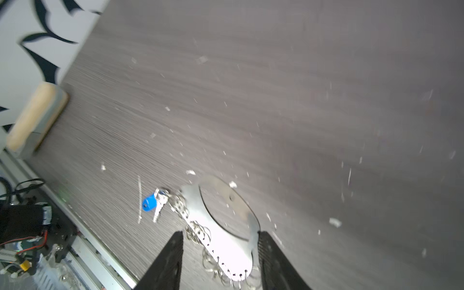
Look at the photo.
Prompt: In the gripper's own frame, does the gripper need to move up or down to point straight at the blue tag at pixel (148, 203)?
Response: down

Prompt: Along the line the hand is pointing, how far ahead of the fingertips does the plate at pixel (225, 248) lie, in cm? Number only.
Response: 8.2

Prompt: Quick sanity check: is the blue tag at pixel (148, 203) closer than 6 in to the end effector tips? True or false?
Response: false

